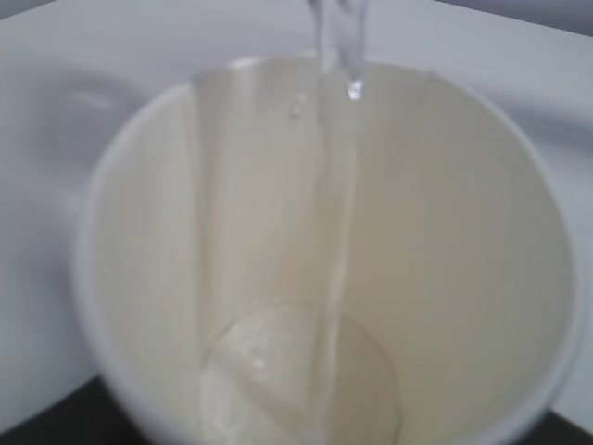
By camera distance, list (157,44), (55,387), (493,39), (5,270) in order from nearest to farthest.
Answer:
(55,387) → (5,270) → (157,44) → (493,39)

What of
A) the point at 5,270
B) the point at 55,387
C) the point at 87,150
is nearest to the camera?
the point at 55,387

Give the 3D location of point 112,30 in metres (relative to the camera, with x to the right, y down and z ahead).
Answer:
(-0.163, -0.157, 0.406)

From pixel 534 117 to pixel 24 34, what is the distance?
0.419 metres

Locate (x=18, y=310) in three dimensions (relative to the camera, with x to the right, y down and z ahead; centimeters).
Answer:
(-11.1, 4.1, 18.4)

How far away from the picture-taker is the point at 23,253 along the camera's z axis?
0.677 feet

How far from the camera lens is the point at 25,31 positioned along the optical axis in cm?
38.7

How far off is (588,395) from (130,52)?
376mm

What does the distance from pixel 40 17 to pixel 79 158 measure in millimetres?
236

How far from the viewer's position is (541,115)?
364mm

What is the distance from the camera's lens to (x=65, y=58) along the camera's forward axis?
0.355 metres

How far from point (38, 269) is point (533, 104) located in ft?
1.219

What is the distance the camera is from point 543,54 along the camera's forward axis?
0.470 m

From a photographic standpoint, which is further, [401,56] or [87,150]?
[401,56]

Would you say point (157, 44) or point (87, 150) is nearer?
point (87, 150)

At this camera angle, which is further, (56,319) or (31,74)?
(31,74)

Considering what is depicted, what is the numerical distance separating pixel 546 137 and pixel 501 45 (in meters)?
0.186

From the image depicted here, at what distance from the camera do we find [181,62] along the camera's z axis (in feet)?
1.221

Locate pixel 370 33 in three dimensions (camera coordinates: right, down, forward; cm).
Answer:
(7.5, -17.7, 46.8)

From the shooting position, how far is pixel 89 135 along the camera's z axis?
28.0 cm

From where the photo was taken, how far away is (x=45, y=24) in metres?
0.401

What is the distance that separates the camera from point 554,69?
442mm

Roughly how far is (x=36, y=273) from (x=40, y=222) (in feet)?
0.108
